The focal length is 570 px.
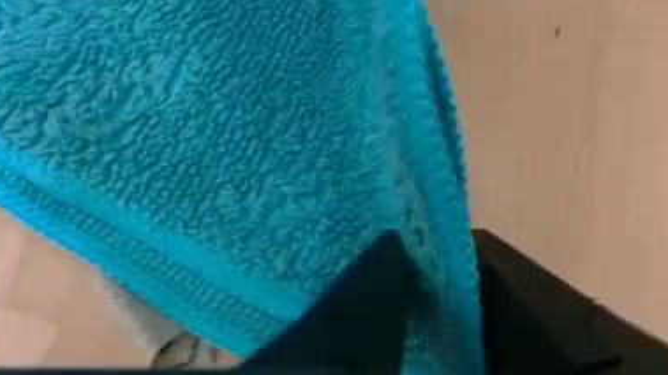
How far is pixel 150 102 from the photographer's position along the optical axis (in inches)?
4.73

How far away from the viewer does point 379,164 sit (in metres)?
0.115

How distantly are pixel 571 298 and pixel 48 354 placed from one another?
0.094 m

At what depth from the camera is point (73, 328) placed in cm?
11.3

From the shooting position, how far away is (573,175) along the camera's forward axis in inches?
4.82

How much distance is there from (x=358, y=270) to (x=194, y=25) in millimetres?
69

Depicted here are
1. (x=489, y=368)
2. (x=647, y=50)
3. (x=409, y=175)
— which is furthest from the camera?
(x=647, y=50)

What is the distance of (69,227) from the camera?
11.5cm

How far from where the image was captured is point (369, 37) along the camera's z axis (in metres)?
0.120

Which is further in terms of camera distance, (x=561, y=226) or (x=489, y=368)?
(x=561, y=226)

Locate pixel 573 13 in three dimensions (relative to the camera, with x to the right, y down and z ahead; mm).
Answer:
(58, -42, 132)

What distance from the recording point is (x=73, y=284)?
115mm

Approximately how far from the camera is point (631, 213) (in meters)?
0.120

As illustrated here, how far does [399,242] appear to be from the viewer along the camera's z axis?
3.94 inches

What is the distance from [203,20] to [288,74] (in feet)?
0.073

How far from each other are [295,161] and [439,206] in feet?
0.114

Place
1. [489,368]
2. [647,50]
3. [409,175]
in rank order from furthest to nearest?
[647,50]
[409,175]
[489,368]

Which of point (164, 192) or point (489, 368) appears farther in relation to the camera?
point (164, 192)

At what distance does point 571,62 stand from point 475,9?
2.6 centimetres

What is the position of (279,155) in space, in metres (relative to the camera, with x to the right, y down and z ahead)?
(-0.011, -0.007, 0.118)

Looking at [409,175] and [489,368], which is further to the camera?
[409,175]

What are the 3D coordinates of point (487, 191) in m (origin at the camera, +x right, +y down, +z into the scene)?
(0.033, 0.001, 0.121)
